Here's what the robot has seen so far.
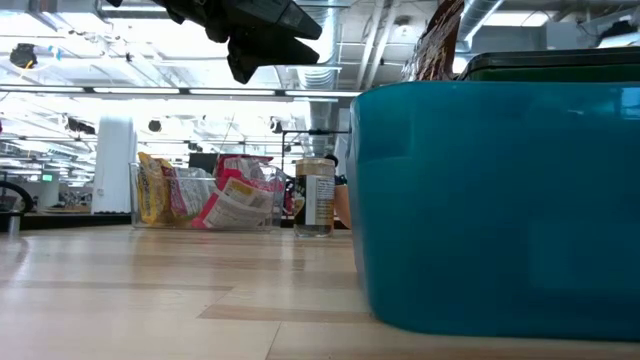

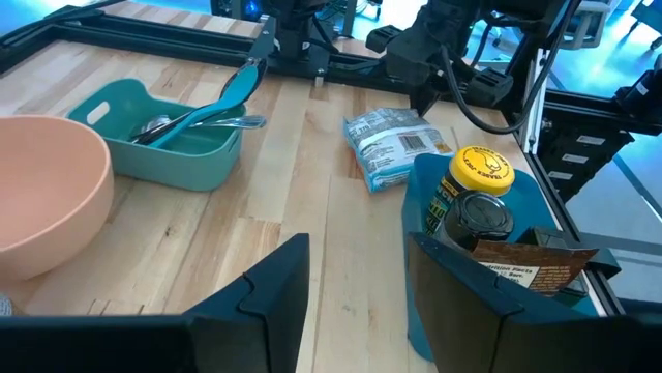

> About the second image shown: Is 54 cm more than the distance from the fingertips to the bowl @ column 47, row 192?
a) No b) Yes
b)
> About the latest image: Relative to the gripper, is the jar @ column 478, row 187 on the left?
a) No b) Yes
a)
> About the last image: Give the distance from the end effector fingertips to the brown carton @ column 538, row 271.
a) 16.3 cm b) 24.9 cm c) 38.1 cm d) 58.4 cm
a)
